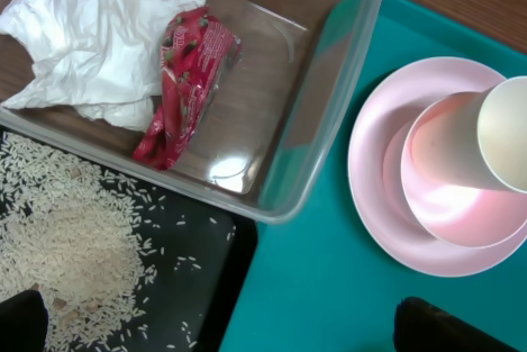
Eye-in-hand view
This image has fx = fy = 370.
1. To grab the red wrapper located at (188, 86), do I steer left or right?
Left, no doubt.
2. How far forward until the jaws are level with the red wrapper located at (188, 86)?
Estimated 7.1 in.
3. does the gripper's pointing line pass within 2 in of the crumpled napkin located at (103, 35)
nope
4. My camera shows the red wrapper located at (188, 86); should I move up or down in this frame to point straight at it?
Shift up, then it points at the red wrapper located at (188, 86).
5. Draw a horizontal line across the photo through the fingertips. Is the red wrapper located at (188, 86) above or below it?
In the photo, the red wrapper located at (188, 86) is above the fingertips.
